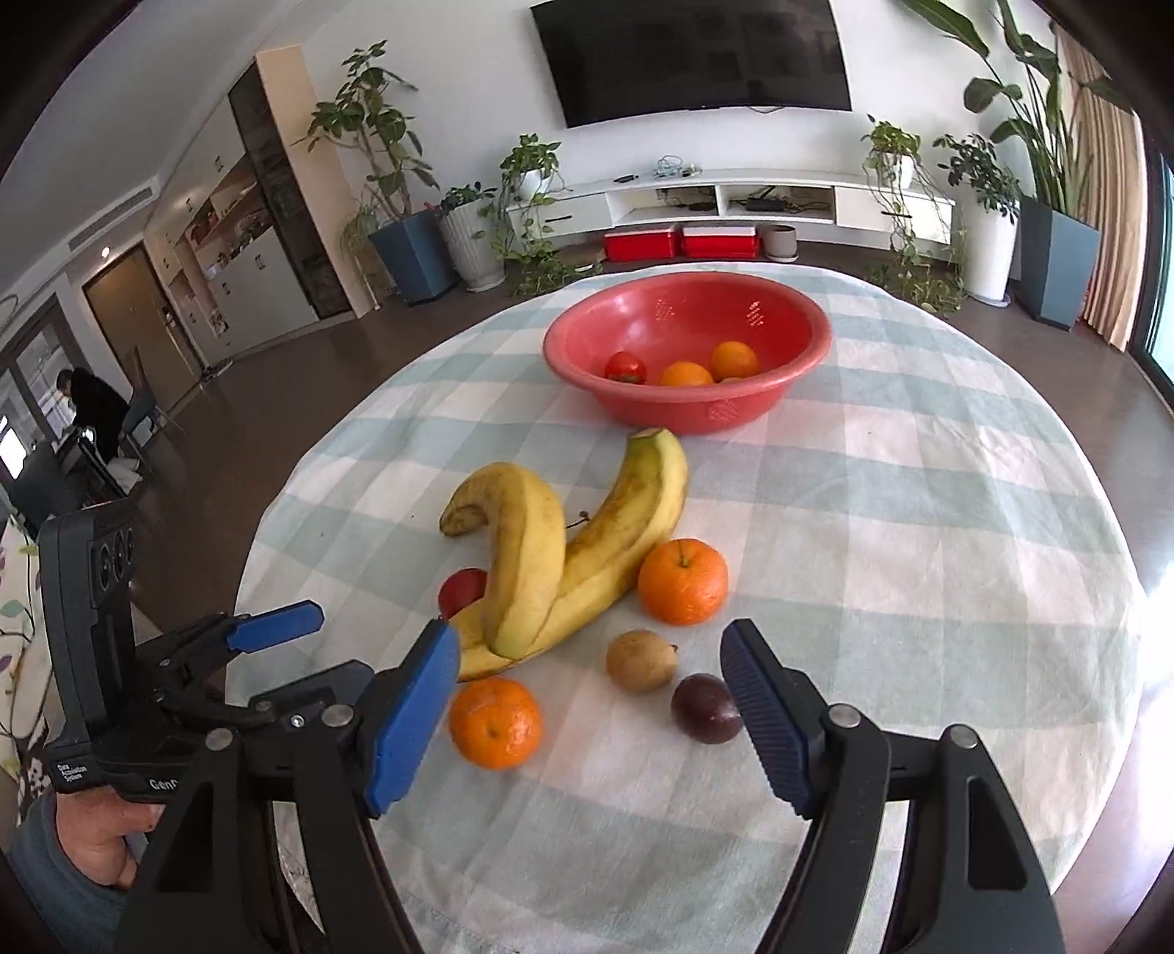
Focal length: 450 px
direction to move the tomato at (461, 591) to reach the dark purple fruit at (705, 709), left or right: right
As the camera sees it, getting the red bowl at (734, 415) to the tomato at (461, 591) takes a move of 143 mm left, 92 mm down and 43 mm back.
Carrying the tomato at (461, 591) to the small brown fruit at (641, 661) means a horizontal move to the right in the frame.
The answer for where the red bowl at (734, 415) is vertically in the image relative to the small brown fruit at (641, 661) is up.
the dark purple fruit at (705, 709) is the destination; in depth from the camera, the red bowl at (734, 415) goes closer
